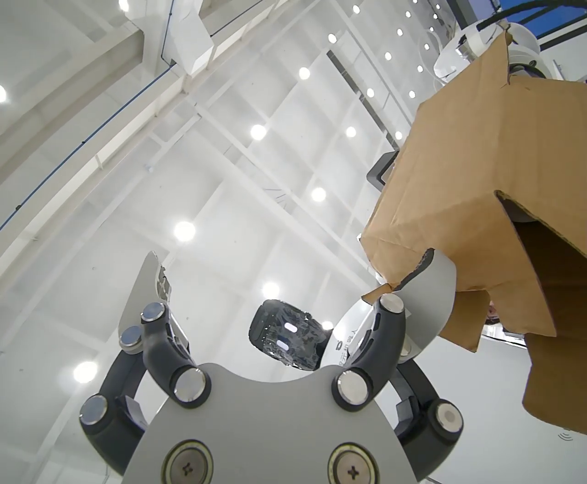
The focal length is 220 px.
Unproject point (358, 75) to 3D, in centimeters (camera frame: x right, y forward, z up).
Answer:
(237.6, 573.6, 456.8)

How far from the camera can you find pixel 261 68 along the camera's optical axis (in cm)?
493.6

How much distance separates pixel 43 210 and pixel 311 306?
16.698 ft

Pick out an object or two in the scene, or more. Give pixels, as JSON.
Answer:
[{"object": "carton", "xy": [459, 182]}]

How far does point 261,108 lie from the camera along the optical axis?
16.125 ft

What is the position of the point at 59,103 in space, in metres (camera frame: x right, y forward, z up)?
(-3.636, 3.614, 2.380)

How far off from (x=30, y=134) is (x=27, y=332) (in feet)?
10.679

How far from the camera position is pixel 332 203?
5.518m

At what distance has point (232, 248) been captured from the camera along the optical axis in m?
4.651

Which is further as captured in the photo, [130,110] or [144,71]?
[144,71]

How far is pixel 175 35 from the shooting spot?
3461 mm

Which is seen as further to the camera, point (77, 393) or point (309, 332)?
point (77, 393)

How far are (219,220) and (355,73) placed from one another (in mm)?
5531

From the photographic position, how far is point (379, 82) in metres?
5.948

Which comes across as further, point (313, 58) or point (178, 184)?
point (313, 58)

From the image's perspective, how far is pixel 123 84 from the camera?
4.291m

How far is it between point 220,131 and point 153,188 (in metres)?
1.766

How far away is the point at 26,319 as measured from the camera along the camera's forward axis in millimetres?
3470
